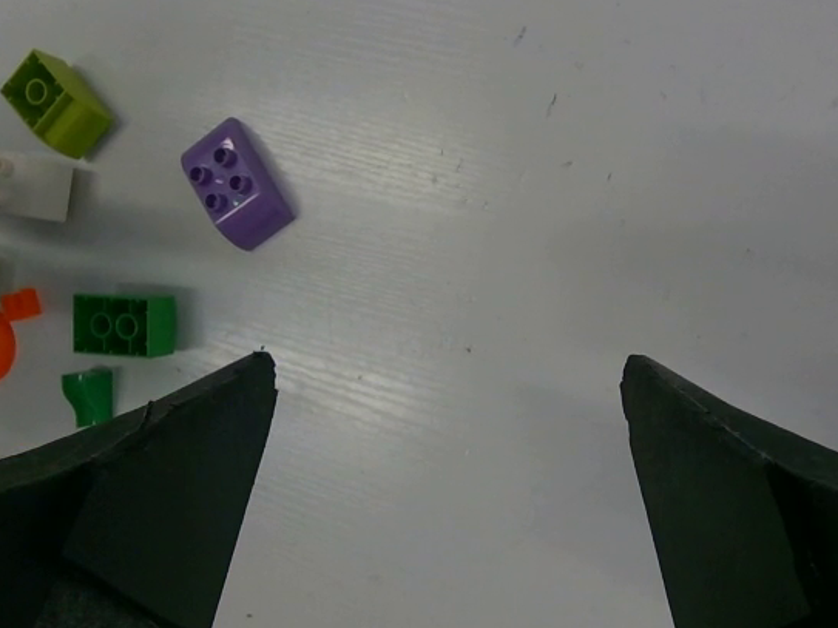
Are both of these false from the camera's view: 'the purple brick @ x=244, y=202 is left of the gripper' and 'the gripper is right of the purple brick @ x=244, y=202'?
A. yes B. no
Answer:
B
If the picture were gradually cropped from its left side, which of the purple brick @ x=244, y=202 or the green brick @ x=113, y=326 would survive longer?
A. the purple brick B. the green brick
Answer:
A
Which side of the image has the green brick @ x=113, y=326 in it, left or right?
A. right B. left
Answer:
B
